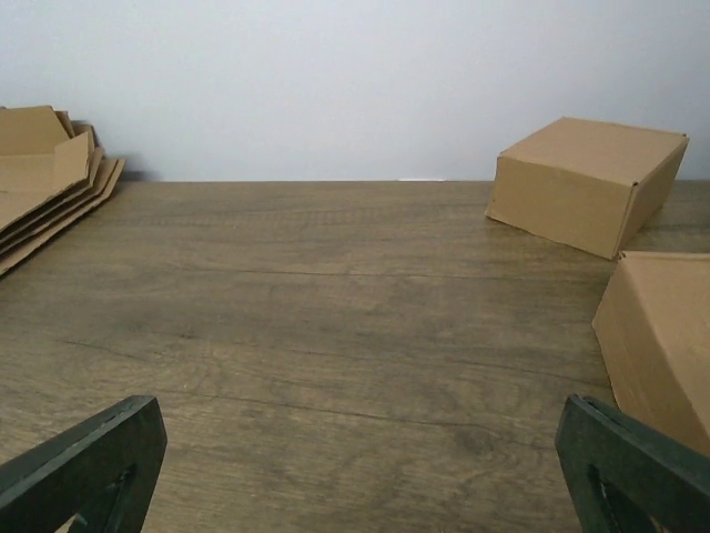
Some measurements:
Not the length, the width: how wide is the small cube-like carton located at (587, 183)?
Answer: 5.5 in.
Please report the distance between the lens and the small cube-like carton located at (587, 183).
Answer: 11.9 in.
